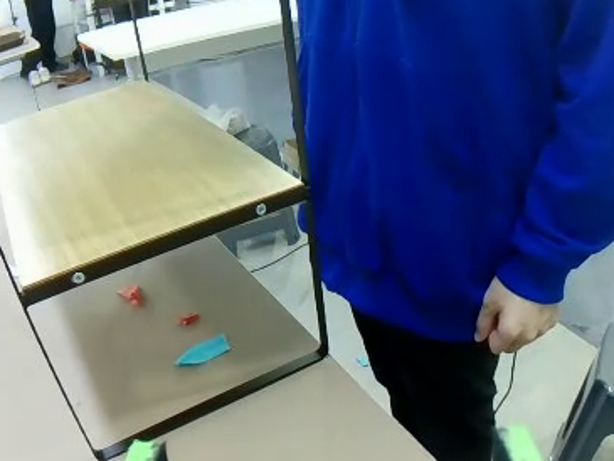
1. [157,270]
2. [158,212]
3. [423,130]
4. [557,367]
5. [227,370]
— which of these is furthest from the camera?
[557,367]

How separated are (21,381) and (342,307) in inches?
63.73

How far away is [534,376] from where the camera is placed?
1.545 m

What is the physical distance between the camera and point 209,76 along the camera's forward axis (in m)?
3.588

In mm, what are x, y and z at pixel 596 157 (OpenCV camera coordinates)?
(249, -66, 481)

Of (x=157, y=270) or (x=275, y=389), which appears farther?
(x=157, y=270)

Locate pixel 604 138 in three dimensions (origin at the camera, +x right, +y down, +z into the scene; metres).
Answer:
(0.253, -0.081, 0.472)

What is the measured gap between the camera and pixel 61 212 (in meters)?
0.427

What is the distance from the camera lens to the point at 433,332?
0.690 meters

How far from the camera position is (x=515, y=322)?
56.0cm

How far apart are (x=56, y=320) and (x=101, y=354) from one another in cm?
8.6

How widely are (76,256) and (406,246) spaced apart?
1.236 feet

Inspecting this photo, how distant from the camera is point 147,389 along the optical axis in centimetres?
48.6

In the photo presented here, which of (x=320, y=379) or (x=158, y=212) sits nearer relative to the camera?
(x=158, y=212)

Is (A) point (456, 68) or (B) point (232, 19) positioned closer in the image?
(A) point (456, 68)

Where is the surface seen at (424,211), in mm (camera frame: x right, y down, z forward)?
(120, -20, 613)

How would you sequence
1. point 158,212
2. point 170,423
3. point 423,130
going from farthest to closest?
point 423,130, point 170,423, point 158,212

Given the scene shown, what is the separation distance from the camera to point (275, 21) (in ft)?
6.297

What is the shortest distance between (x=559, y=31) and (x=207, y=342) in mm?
418

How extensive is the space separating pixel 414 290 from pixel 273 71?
11.405 feet

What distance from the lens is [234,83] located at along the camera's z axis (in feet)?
11.977

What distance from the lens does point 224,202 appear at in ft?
1.342

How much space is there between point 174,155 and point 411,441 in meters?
0.294
